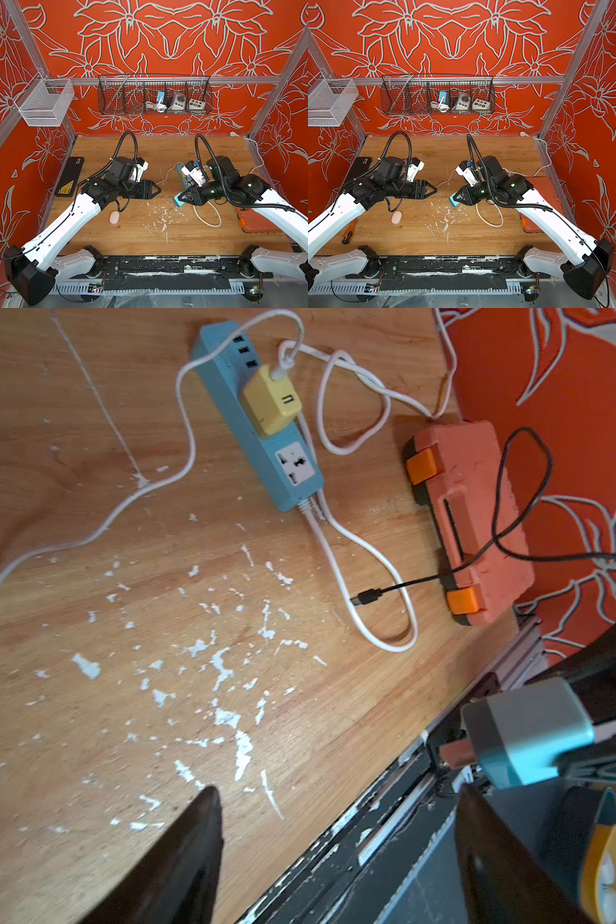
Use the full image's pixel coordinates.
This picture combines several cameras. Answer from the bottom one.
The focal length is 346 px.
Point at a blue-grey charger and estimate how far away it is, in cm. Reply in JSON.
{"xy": [525, 734], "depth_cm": 14.2}
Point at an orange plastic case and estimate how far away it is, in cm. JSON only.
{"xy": [467, 468], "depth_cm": 49.7}
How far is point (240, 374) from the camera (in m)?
0.315
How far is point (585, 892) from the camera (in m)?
0.519
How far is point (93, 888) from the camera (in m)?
0.234
